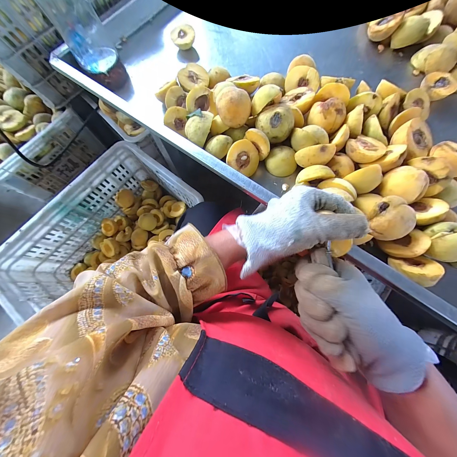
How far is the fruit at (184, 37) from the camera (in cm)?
50.8
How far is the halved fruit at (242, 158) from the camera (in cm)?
38.8
